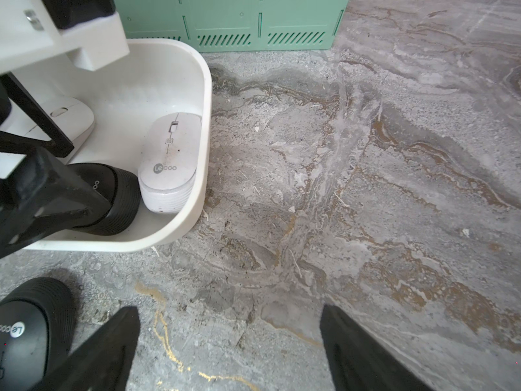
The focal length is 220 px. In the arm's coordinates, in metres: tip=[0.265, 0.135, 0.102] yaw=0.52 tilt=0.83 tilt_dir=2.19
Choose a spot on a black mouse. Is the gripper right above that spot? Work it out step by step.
Black mouse: pixel (28, 333)
Spot straight below the gripper: (243, 300)
Gap right in the image ≈ -0.158 m
Gap up in the image ≈ -0.022 m
Image right, in the arm's axes = (cos(yaw), sin(yaw)) = (cos(0.52), sin(0.52)) = (0.868, 0.497)
Image up, in the arm's axes = (-sin(yaw), cos(yaw)) = (-0.497, 0.868)
Move = gap right × image right + gap up × image up = -0.158 × (0.868, 0.497) + (-0.022) × (-0.497, 0.868) = (-0.126, -0.098) m
New position = tip + move = (0.265, 0.135) + (-0.126, -0.098) = (0.139, 0.037) m
Distance to move = √((-0.126)² + (-0.098)²) = 0.160 m
Lined up (within 0.02 m)? 0.160 ≥ 0.02, so no
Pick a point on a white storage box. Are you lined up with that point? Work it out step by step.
White storage box: pixel (156, 83)
Spot straight below the gripper: (243, 300)
Gap right in the image ≈ -0.087 m
Gap up in the image ≈ 0.189 m
Image right, in the arm's axes = (cos(yaw), sin(yaw)) = (cos(0.52), sin(0.52)) = (0.868, 0.497)
Image up, in the arm's axes = (-sin(yaw), cos(yaw)) = (-0.497, 0.868)
Move = gap right × image right + gap up × image up = -0.087 × (0.868, 0.497) + 0.189 × (-0.497, 0.868) = (-0.169, 0.121) m
New position = tip + move = (0.265, 0.135) + (-0.169, 0.121) = (0.096, 0.256) m
Distance to move = √((-0.169)² + 0.121²) = 0.208 m
Lined up (within 0.02 m)? 0.208 ≥ 0.02, so no
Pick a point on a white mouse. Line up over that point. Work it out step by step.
White mouse: pixel (167, 170)
Spot straight below the gripper: (243, 300)
Gap right in the image ≈ -0.063 m
Gap up in the image ≈ 0.096 m
Image right, in the arm's axes = (cos(yaw), sin(yaw)) = (cos(0.52), sin(0.52)) = (0.868, 0.497)
Image up, in the arm's axes = (-sin(yaw), cos(yaw)) = (-0.497, 0.868)
Move = gap right × image right + gap up × image up = -0.063 × (0.868, 0.497) + 0.096 × (-0.497, 0.868) = (-0.102, 0.052) m
New position = tip + move = (0.265, 0.135) + (-0.102, 0.052) = (0.163, 0.187) m
Distance to move = √((-0.102)² + 0.052²) = 0.114 m
Lined up before moving (within 0.02 m)? 0.114 ≥ 0.02, so no
